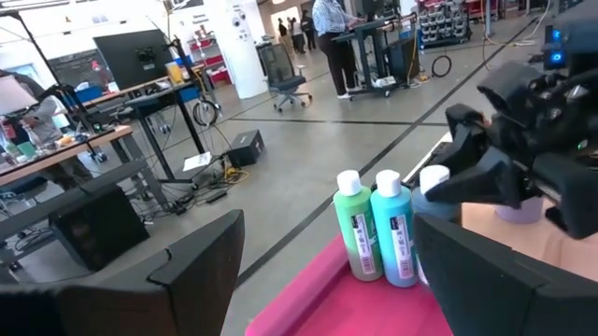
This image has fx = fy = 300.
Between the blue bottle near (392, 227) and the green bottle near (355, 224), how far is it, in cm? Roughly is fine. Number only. 5
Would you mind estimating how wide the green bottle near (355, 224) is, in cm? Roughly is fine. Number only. 4
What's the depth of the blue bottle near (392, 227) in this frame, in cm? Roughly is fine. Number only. 36
